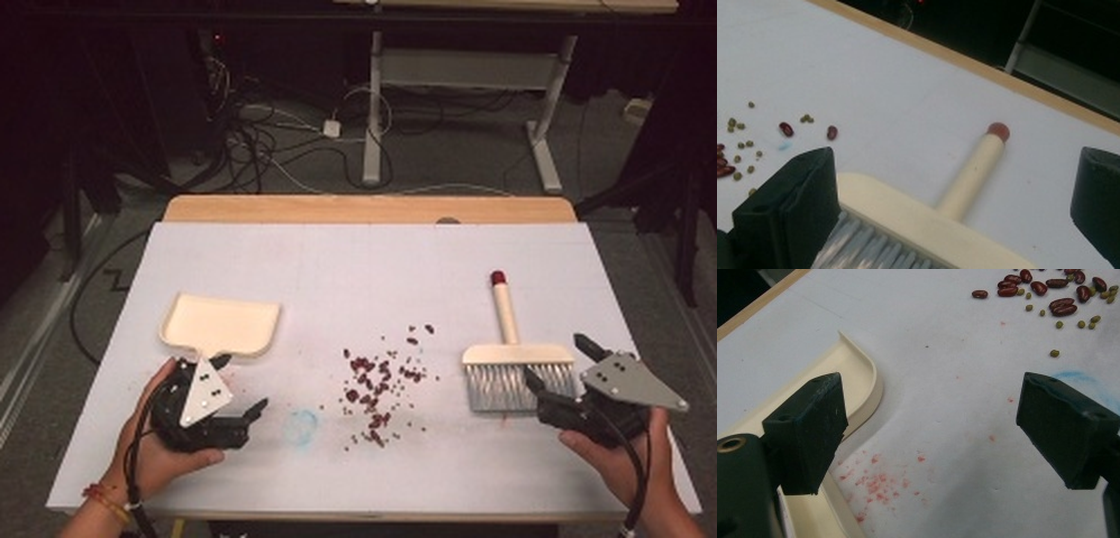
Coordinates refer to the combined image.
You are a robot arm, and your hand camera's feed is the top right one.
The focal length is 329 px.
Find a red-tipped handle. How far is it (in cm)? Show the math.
Position in the image: (980, 164)
Edges: (965, 164), (986, 178)
Size in pixels = √((986 − 965)² + (178 − 164)²) = 25 px
Physical size ≈ 2.2 cm
Depth = focal length × physical size / size in pixels = 329 × 2.2 / 25 = 29.0 cm
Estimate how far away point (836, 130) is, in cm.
27.8
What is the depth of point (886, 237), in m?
0.19
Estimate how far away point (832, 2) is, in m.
0.57
